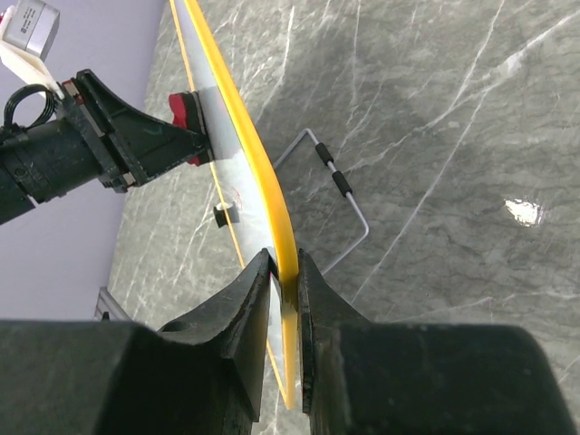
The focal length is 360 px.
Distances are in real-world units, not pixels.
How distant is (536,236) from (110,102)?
335 millimetres

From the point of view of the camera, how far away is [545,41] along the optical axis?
24.2cm

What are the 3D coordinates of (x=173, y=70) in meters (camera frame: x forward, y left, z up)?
(0.687, 0.240, 0.282)

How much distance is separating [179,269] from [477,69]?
19.04 inches

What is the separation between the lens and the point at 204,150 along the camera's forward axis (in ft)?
1.161

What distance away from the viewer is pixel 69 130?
27.9 centimetres

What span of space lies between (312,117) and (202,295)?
0.968 ft

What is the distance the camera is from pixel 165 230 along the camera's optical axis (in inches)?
24.59

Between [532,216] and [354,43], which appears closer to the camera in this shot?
[532,216]

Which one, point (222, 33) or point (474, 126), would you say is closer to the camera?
point (474, 126)

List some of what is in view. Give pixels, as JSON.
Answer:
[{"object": "thin wire stand", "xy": [349, 195]}]

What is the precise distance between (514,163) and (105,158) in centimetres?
30.9

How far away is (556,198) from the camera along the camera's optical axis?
0.227 metres

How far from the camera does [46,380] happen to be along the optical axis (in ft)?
0.102

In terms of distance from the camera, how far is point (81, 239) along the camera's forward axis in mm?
769

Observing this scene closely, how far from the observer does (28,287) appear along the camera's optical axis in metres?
0.724

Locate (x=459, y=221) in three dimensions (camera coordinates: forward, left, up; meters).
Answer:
(0.268, -0.123, -0.004)
